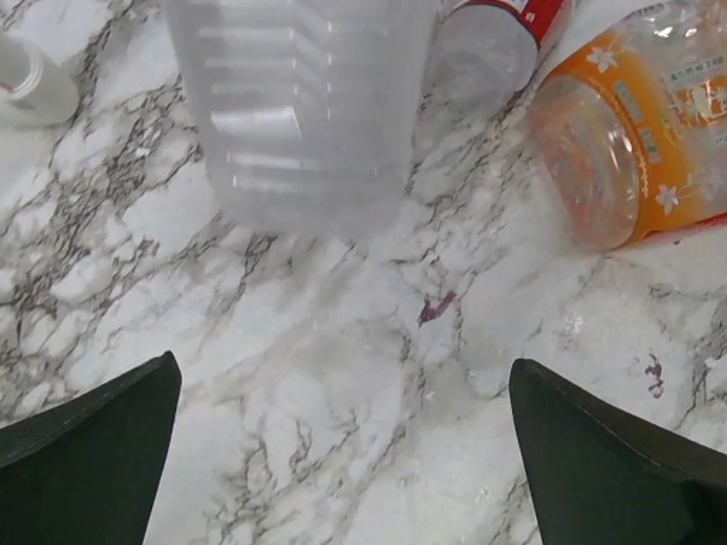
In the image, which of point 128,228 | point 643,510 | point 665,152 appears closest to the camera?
point 643,510

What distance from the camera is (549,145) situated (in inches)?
12.39

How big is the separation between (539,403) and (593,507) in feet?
0.104

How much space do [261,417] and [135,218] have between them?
0.461ft

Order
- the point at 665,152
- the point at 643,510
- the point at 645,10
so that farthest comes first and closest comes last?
the point at 645,10
the point at 665,152
the point at 643,510

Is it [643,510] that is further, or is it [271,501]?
[271,501]

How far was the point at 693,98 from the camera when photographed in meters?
0.292

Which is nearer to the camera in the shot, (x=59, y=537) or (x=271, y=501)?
(x=59, y=537)

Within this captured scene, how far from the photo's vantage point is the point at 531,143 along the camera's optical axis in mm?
336

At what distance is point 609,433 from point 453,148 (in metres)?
0.265

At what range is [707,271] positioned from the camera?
32.5 centimetres

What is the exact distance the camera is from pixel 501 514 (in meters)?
0.313

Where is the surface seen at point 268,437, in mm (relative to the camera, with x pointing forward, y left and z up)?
(321, 55, -96)

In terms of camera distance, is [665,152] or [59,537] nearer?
[59,537]

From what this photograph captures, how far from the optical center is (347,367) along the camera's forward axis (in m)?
0.324

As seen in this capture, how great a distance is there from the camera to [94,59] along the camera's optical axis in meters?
0.347

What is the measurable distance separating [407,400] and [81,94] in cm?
27.0

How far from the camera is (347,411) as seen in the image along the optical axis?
32.1 cm

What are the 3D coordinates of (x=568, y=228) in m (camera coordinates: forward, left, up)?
(0.330, -0.121, 0.026)

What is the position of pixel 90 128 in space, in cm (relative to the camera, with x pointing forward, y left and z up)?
(34.3, 16.6, 8.7)

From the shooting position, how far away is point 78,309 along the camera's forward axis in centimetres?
33.1

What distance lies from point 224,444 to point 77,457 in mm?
237

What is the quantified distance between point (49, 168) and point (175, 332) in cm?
12.7
